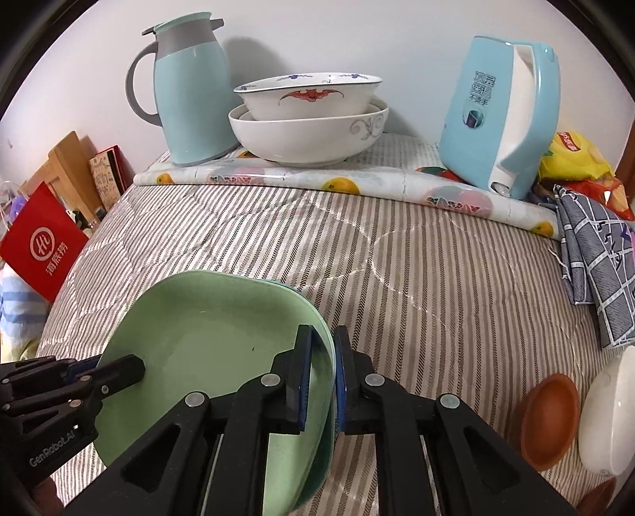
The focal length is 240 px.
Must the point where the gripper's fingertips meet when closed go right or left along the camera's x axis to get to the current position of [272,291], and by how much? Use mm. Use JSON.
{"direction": "left", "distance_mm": 30}

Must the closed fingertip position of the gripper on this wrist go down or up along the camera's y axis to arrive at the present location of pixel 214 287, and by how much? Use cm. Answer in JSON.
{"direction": "up", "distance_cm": 2.5}

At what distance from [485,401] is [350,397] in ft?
0.429

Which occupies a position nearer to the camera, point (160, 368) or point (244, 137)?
point (160, 368)

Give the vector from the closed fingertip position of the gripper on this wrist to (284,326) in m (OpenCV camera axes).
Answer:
(-0.023, -0.003, 0.011)

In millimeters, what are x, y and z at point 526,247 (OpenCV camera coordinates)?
(230, -26, 203)

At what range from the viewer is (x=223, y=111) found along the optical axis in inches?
10.95

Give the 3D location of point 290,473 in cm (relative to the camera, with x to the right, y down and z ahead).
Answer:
(-1.6, 10.4, 9.3)

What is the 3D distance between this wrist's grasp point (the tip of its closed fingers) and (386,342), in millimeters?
55

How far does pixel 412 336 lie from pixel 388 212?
0.127 meters

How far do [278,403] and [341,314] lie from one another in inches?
4.27

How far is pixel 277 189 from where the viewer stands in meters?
0.260

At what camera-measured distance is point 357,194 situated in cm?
24.8

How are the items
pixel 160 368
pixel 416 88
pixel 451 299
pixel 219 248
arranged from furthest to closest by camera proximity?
pixel 416 88 → pixel 219 248 → pixel 451 299 → pixel 160 368

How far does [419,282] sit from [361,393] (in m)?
0.133

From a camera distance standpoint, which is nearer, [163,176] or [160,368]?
[160,368]

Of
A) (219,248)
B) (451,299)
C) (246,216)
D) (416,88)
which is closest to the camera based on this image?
(451,299)

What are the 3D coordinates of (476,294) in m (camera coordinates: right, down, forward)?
(0.130, 0.020, 0.176)

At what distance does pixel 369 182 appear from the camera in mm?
231

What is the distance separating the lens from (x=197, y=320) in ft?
0.498

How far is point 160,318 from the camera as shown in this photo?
14.4cm

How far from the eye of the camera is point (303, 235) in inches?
8.61

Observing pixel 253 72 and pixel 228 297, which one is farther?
pixel 253 72

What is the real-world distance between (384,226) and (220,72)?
1.016 ft

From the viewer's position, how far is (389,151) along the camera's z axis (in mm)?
307

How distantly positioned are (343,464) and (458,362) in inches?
4.13

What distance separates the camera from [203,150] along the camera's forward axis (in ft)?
0.976
